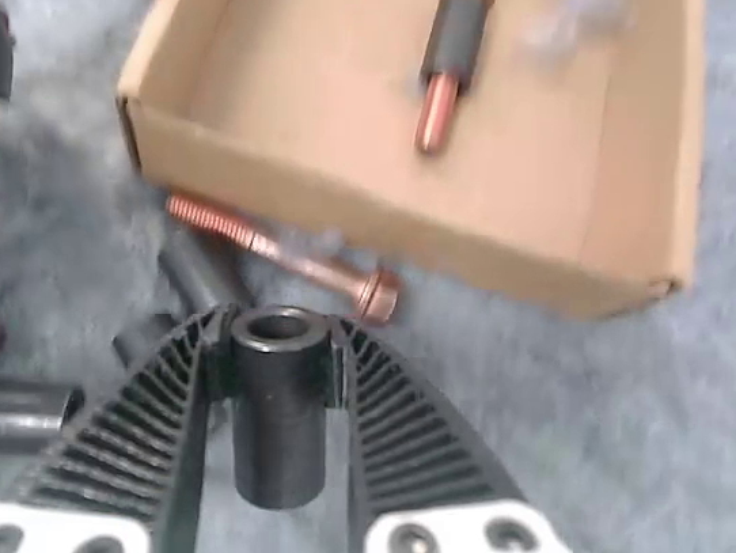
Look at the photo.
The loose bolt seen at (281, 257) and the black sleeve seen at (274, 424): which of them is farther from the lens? The loose bolt
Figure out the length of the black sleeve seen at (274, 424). ~4.0cm
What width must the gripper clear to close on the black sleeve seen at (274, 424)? ~1.8cm
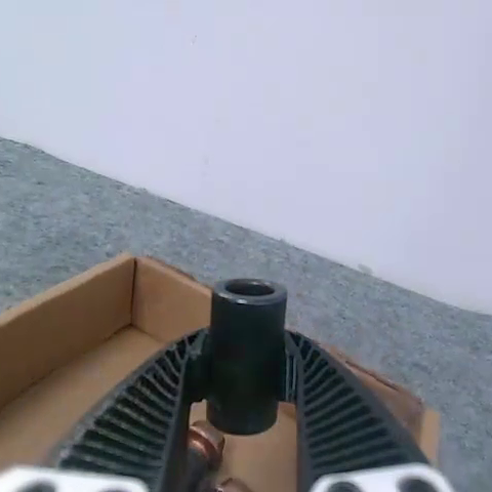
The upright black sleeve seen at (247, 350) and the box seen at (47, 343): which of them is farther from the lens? The box
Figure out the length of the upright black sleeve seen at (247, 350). ~3.8cm
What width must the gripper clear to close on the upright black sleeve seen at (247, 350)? ~1.9cm
